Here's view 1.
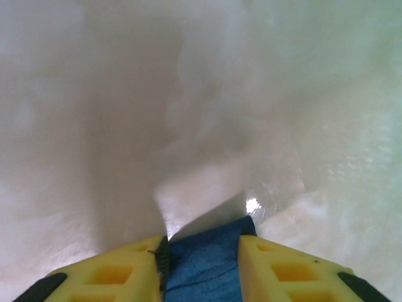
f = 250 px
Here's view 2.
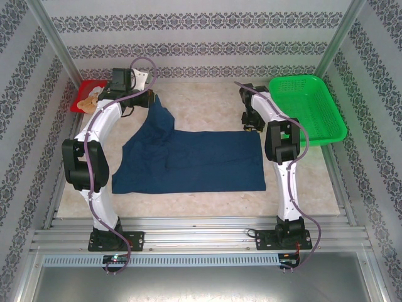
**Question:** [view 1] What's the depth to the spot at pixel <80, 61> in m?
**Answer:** approx. 0.068 m

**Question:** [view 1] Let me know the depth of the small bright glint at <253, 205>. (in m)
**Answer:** approx. 0.096 m

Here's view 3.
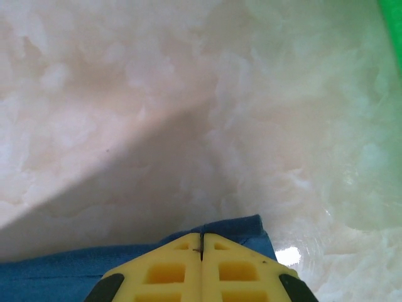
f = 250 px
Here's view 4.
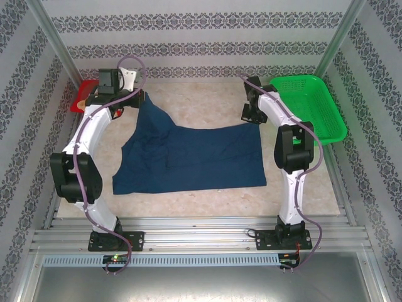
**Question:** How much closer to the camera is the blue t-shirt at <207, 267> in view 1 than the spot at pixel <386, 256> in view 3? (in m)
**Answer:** 0.074 m

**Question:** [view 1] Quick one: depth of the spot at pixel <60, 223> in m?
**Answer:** approx. 0.082 m

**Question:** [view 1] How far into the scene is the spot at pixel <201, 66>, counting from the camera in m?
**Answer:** approx. 0.075 m

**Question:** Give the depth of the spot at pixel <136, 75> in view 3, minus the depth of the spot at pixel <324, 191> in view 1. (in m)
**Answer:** 0.044 m

